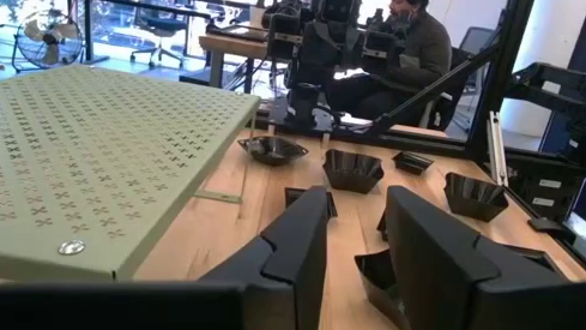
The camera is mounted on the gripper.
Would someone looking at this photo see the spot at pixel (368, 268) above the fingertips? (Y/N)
N
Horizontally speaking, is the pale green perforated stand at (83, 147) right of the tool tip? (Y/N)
N
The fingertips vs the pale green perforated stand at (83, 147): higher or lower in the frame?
lower
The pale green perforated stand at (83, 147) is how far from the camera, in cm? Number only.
24.7
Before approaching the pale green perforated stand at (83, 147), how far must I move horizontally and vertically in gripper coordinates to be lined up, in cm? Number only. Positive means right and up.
[-16.5, -3.4]
